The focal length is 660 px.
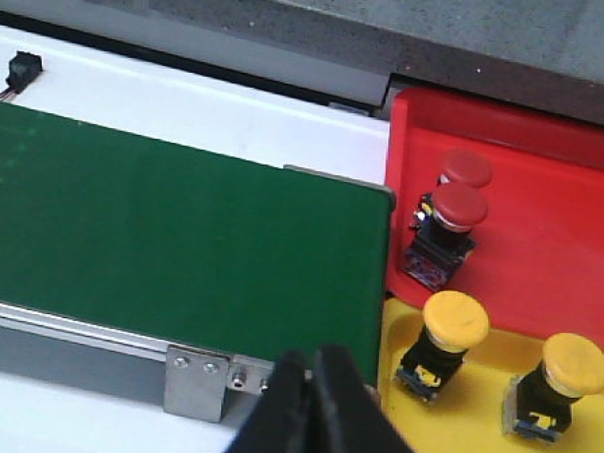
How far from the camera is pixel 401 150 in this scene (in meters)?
0.538

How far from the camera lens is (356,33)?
1.804 feet

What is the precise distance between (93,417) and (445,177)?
0.273 meters

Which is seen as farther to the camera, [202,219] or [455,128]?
[455,128]

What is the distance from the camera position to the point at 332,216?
0.422m

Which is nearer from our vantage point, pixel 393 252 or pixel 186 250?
pixel 186 250

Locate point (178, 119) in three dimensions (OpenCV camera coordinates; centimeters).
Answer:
(-10.6, -9.2, 56.9)

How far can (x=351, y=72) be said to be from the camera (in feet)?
1.939

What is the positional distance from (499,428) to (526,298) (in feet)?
0.372

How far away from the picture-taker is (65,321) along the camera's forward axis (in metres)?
0.342

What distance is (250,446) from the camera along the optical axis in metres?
0.082

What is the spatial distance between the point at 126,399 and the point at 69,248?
0.095 meters

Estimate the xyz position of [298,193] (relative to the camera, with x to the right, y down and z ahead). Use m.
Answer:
(-0.002, -0.021, 0.430)

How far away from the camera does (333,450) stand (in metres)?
0.082

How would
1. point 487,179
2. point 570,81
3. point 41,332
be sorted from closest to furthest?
point 41,332 → point 487,179 → point 570,81

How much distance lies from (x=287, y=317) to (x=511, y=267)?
0.226 metres

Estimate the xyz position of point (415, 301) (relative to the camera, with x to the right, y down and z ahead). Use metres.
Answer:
(0.075, 0.049, 0.435)

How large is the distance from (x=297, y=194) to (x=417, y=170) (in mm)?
177

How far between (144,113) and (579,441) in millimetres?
411

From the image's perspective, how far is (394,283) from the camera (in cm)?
44.1

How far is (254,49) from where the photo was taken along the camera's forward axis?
1.938 ft

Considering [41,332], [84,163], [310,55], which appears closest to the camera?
[41,332]
